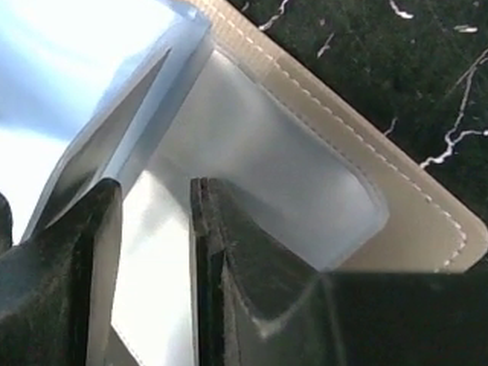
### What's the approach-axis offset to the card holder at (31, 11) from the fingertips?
5.3 centimeters.

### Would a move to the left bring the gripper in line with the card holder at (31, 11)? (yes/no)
Yes.

